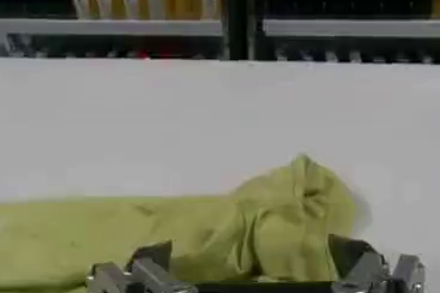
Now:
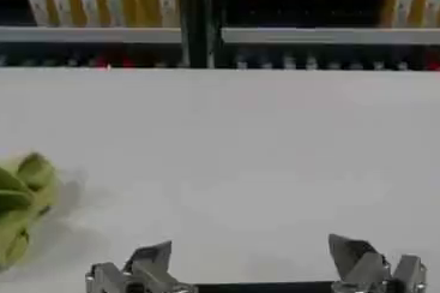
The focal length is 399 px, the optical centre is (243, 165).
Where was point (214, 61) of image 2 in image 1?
[254, 54]
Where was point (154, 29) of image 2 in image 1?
[193, 21]
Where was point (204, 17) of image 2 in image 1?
[246, 9]
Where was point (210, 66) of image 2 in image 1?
[250, 59]
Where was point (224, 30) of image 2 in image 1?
[266, 22]
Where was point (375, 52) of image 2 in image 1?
[425, 45]
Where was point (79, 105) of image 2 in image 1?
[121, 98]
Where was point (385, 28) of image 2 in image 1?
[437, 20]
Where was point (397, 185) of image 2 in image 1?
out of view
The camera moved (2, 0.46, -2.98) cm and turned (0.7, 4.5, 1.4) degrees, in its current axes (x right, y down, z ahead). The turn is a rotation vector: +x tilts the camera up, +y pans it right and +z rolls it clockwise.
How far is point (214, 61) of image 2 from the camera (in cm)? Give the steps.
Match in image 1: (254, 54)
Lens distortion: small
Without the rotation = (254, 54) rotated by (-0.7, -4.5, -1.4) degrees = (220, 59)
Shift in x = 220 − 214 = 6 px, too small to triangulate
Depth ≈ 106.1 cm
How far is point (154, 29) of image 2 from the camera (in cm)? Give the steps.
Match in image 1: (193, 21)
Lens distortion: small
Without the rotation = (193, 21) rotated by (-0.7, -4.5, -1.4) degrees = (158, 26)
Shift in x = 158 − 154 = 4 px, too small to triangulate
Depth ≈ 107.4 cm
